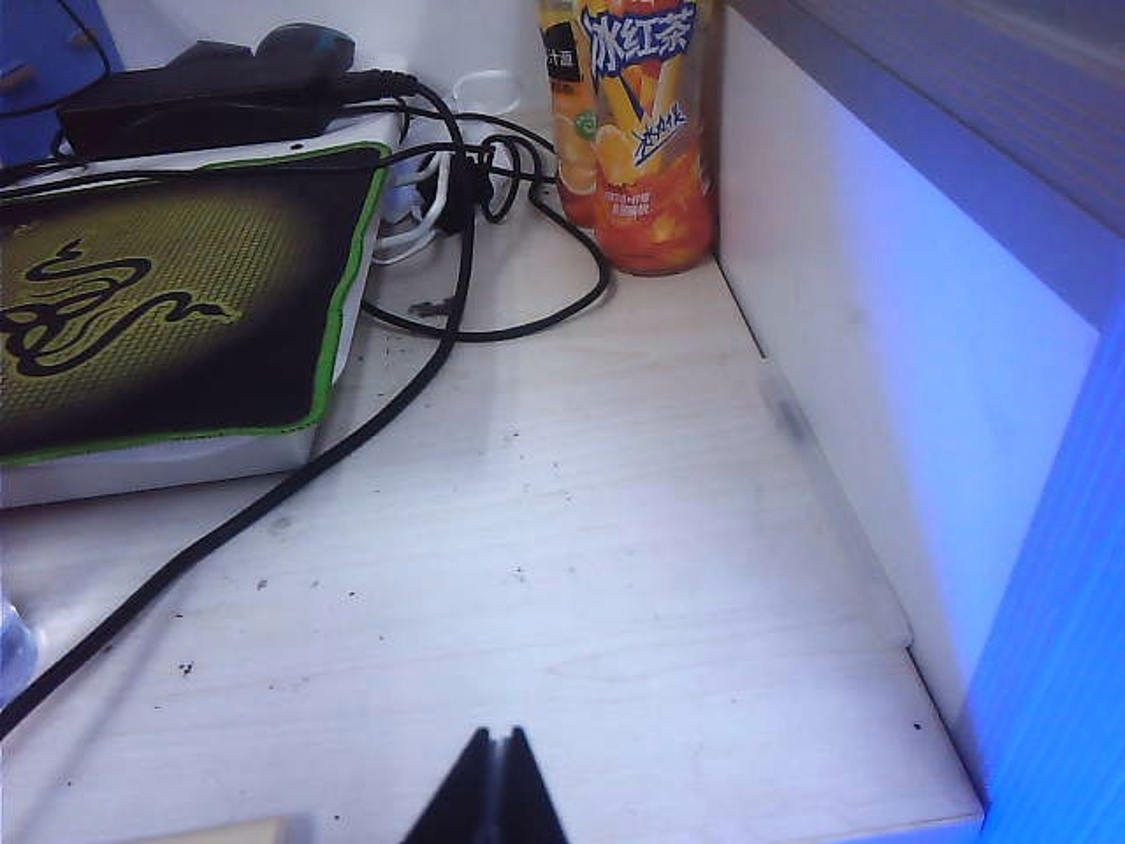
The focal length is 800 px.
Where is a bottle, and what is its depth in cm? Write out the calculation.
Pixel: (654, 211)
Endpoints: (596, 137), (700, 135)
Size in the image = √((700 − 596)² + (137 − 135)²) = 104 px
Real size ≈ 5.2 cm
Depth = focal length × real size / size in the image = 800 × 5.2 / 104 = 40.0 cm
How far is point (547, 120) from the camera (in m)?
0.628
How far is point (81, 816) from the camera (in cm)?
22.9
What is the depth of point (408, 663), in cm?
26.0
